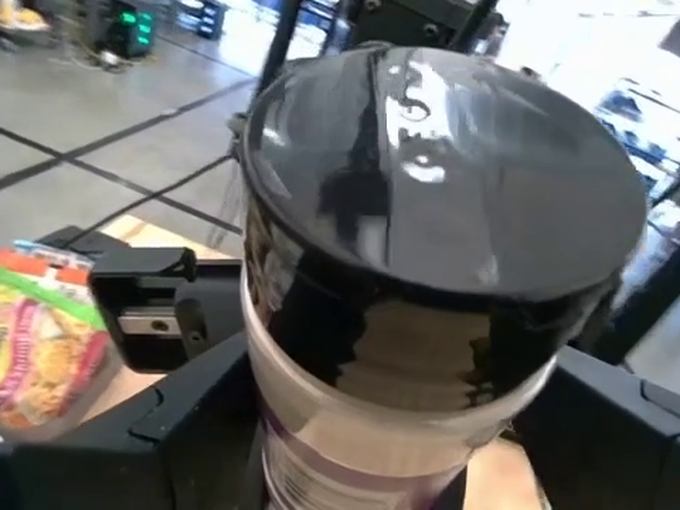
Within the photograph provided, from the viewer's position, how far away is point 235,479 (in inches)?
3.34

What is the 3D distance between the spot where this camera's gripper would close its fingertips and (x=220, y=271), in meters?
0.07

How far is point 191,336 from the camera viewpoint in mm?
154

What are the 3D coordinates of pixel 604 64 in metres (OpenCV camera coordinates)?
(2.369, -1.710, 4.134)

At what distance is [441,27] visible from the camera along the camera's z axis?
0.596ft

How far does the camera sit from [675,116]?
4.02m

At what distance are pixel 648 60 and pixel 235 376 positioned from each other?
5091 mm

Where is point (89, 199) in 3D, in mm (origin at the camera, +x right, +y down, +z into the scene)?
(-1259, -282, 2284)

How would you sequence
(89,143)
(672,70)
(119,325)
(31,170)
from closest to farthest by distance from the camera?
(119,325) < (31,170) < (89,143) < (672,70)

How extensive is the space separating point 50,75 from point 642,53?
4850 millimetres

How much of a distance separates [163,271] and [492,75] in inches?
4.73

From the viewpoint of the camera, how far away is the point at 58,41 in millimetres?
3740

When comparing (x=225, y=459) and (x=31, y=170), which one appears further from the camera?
(x=31, y=170)

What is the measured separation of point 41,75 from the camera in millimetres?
3271

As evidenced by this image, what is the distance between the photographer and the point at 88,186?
236.2 centimetres

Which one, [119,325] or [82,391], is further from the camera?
[82,391]

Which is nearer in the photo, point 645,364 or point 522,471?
point 522,471

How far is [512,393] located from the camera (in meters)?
0.06

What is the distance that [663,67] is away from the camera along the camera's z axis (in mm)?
4003

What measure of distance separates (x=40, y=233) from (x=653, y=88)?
476.8 centimetres

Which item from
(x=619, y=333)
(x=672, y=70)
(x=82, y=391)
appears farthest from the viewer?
(x=672, y=70)

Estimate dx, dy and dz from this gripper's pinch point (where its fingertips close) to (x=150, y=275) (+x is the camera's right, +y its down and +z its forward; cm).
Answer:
(-7.2, -1.3, 4.3)

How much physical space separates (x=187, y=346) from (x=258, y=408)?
0.07m

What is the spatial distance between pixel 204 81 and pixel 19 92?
1.93m

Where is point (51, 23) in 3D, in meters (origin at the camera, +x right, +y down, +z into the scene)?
(-2.339, -1.879, 3.672)

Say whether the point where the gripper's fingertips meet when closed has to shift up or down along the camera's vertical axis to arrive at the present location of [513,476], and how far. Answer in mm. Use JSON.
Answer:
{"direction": "down", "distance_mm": 288}

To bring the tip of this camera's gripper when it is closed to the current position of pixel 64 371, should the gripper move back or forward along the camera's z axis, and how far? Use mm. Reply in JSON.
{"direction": "forward", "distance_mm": 311}
